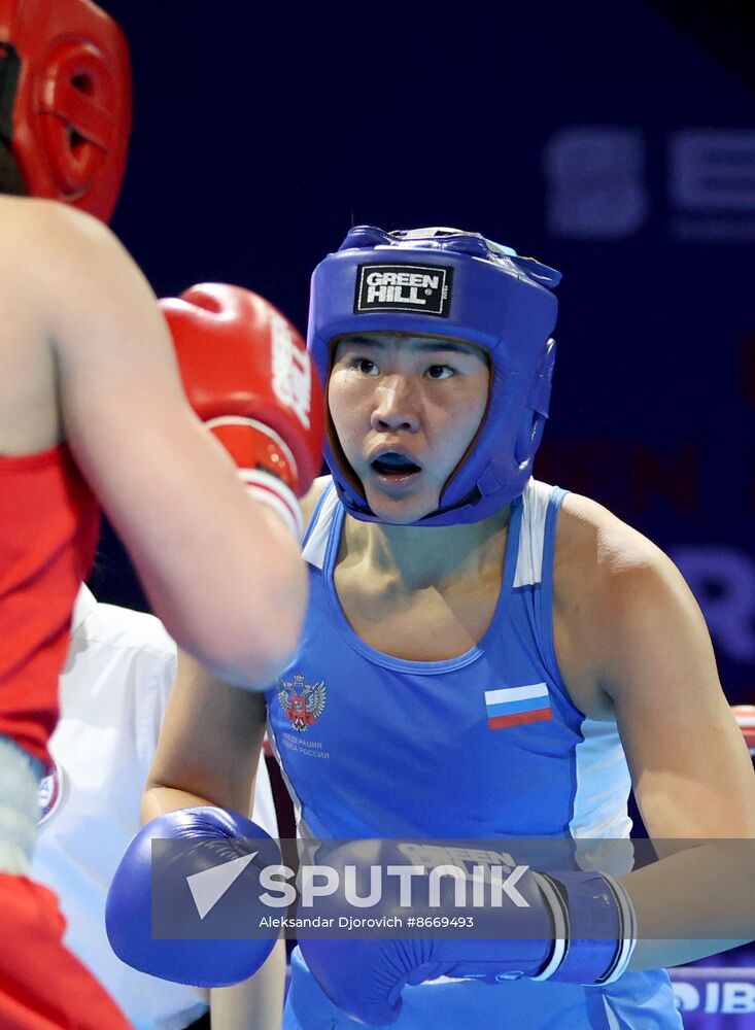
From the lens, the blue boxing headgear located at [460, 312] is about 218.9 centimeters away.
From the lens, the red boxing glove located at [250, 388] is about 168.6 centimeters away.
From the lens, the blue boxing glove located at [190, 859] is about 203.1 centimeters away.
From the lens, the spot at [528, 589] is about 222.2 centimeters away.
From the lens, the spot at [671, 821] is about 208.2 centimeters away.
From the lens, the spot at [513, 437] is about 222.7 centimeters away.
